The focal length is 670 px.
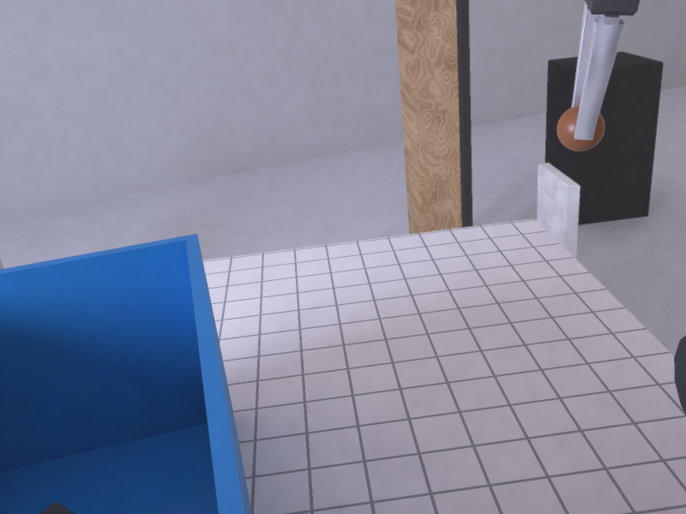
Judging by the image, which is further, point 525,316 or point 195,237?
point 525,316

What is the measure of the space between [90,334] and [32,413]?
0.106 metres

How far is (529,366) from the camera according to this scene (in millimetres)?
778

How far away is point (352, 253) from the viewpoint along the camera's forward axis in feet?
3.681

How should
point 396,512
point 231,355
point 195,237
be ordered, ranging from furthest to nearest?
point 231,355, point 195,237, point 396,512

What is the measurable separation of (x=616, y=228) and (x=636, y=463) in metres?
2.283

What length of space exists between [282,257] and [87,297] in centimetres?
51.1

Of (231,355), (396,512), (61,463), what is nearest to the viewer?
(396,512)

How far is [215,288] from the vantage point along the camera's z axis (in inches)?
41.32

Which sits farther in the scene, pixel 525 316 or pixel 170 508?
pixel 525 316

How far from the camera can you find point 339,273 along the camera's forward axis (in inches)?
41.52

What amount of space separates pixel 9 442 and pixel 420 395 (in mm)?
436

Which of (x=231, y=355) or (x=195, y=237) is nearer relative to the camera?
(x=195, y=237)

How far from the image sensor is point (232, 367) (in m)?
0.838

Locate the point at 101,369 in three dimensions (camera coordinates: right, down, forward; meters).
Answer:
(-0.246, 0.115, 0.678)

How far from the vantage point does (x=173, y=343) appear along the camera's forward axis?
2.254ft

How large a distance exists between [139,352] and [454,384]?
1.144 ft

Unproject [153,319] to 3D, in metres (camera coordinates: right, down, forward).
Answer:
(-0.192, 0.063, 0.671)

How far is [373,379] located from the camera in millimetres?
784

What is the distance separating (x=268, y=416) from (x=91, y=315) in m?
0.221

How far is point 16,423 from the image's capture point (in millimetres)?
676

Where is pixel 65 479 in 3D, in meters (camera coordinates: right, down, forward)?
(-0.281, 0.225, 0.673)

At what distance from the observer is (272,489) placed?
636 mm
